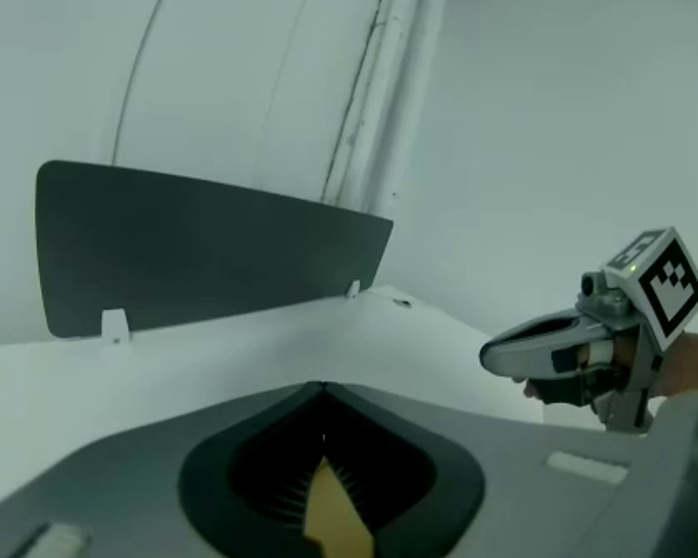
- From where the camera is, is the surface at x=90, y=230 the more distant one compared to the surface at x=242, y=45?
A) No B) Yes
- A)
- If I'm looking through this camera, how far away is the surface at x=430, y=52?
A) 67.0 cm B) 39.6 cm C) 113.5 cm D) 192.2 cm
- A)
- What's the camera depth reading for the surface at x=339, y=144?
A) 63.0 cm B) 37.0 cm C) 21.8 cm
- A)
- What is the Euclidean distance between the surface at x=175, y=305 and the surface at x=339, y=144?
A) 56.3 cm B) 28.5 cm
- A)
- From this vantage point, how far off is the surface at x=175, y=305?
A) 34.8 cm B) 20.5 cm
- A)
- is the surface at x=120, y=380 more distant from the lens than the surface at x=522, y=388
A) No B) Yes
- A)
